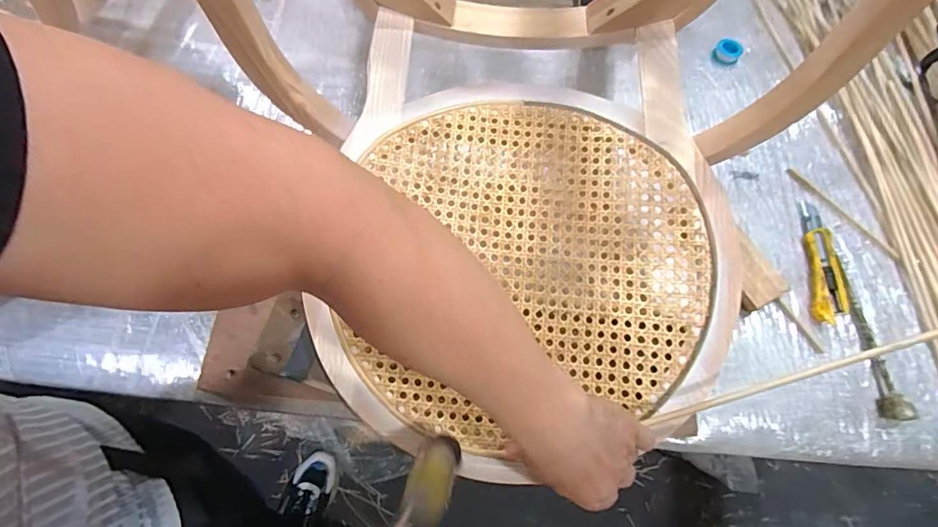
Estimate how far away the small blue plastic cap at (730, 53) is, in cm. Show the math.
Edges: (712, 51), (743, 51)
Actual size across the view ≈ 5.1 cm
Size in pixels = 743 − 712 = 31 px
Focal length ≈ 470 px
Distance from the camera = focal length × actual size / size in pixels = 470 × 5.1 / 31 = 77.3 cm
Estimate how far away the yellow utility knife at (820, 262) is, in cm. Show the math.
Edges: (812, 204), (826, 323)
Actual size across the view ≈ 15.5 cm
Size in pixels = √((826 − 812)² + (323 − 204)²) = 120 px
Distance from the camera = focal length × actual size / size in pixels = 470 × 15.5 / 120 = 60.7 cm
